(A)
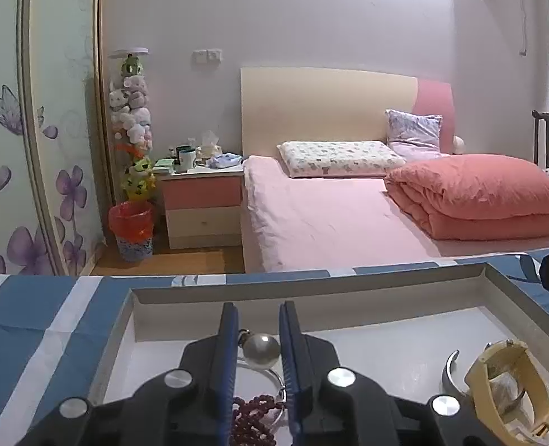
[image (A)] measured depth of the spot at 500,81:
2.1 meters
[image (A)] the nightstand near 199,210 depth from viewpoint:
1.9 meters
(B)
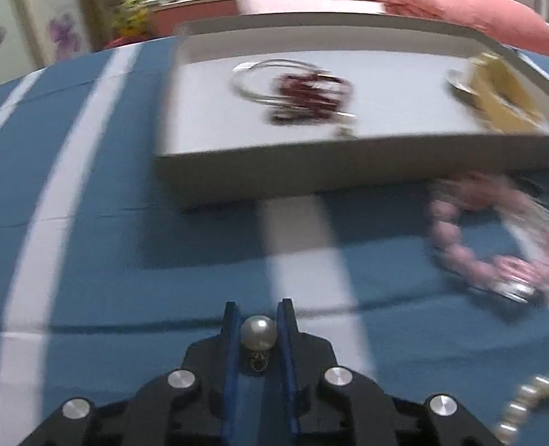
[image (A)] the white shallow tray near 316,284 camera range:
0.3 meters
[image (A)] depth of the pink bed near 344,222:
1.2 meters
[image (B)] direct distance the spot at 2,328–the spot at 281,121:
0.2 meters
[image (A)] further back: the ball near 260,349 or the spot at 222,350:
the ball near 260,349
